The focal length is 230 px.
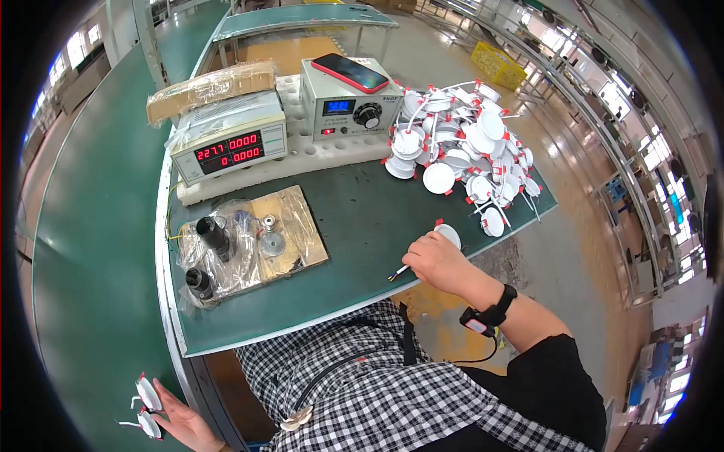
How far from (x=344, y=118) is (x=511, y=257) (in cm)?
154.3

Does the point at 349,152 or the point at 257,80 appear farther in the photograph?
the point at 349,152

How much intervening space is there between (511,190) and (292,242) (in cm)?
56.5

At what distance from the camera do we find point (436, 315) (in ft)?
3.762

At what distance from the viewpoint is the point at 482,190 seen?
0.529 meters

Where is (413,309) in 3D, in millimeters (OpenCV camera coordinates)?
(231, 441, 1169)

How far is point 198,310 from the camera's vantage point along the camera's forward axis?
317 mm

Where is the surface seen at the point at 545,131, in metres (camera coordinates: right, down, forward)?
(2.912, -1.592, 2.782)

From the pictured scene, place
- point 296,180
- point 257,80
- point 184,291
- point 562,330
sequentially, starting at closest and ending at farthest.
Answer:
point 562,330
point 184,291
point 257,80
point 296,180

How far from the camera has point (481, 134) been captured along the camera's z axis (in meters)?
0.439

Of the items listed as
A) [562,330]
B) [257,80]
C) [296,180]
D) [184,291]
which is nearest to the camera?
[562,330]

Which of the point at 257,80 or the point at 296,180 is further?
the point at 296,180

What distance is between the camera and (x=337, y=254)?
1.409ft

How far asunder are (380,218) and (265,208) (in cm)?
23.5

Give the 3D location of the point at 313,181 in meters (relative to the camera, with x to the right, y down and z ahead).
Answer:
(-0.121, -0.097, 0.481)

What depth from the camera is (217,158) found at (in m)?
0.327

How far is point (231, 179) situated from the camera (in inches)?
16.33

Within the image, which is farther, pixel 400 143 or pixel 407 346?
pixel 400 143

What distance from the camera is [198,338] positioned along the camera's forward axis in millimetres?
300

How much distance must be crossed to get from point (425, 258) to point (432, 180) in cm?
22.2

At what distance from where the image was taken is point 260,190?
1.475 ft

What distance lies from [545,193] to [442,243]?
2.047 feet

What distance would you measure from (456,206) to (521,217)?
0.260 m
